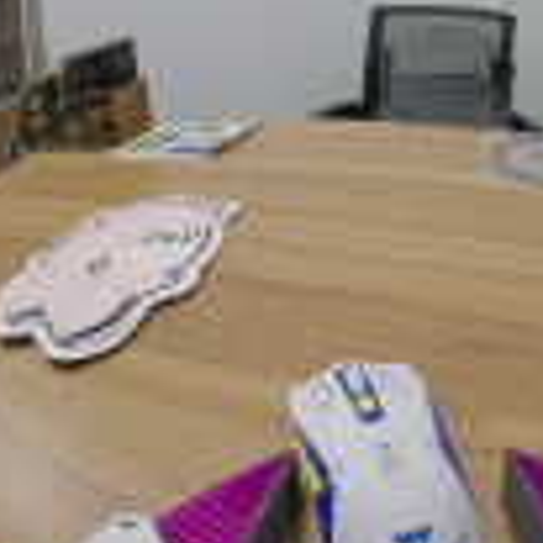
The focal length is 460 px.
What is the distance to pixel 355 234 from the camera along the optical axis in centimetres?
36.6

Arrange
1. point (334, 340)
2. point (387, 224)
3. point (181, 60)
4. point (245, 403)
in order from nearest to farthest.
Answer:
point (245, 403) < point (334, 340) < point (387, 224) < point (181, 60)

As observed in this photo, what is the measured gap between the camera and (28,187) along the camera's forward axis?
639 mm

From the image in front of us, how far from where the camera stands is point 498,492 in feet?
0.545

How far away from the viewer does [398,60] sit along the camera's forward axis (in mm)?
1079

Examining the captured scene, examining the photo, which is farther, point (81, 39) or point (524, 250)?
point (81, 39)

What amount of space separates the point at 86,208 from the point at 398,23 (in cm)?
107.0

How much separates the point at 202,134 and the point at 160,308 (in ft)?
1.360

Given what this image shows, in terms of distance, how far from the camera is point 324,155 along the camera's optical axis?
1.729 feet

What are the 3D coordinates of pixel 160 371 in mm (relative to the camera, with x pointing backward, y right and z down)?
(-271, -69, 59)

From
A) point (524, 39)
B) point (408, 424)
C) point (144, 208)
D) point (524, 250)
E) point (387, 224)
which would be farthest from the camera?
point (524, 39)

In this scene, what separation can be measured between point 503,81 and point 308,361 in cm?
104.4

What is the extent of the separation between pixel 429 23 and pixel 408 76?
0.237 metres

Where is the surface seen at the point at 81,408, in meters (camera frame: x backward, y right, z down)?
(-0.254, -0.120, 0.079)

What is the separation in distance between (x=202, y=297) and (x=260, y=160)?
26.1cm

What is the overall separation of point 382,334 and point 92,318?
194 millimetres

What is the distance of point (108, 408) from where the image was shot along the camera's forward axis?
0.825 feet

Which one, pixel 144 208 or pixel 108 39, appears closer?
pixel 144 208

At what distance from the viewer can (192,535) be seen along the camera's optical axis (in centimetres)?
10.3

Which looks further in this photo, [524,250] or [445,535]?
[524,250]

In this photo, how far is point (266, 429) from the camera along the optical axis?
0.223 metres

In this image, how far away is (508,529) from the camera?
0.150 m

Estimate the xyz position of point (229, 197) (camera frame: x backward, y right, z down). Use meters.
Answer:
(-0.464, -0.045, -0.074)
